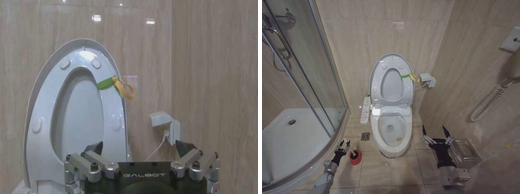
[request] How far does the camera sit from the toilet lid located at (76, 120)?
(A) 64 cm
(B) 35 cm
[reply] A
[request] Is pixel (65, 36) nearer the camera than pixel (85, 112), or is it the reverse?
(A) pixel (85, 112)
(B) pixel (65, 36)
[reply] A
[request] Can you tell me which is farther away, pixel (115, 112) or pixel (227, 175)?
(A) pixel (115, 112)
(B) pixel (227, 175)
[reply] A
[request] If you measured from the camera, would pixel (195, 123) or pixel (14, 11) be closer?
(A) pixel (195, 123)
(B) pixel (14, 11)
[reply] A
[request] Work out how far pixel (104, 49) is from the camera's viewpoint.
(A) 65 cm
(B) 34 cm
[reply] A
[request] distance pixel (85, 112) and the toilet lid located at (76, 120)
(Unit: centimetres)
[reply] 4 cm.
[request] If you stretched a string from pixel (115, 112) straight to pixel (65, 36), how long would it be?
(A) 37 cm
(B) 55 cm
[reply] B
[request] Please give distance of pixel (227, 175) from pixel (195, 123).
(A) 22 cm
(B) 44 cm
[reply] A
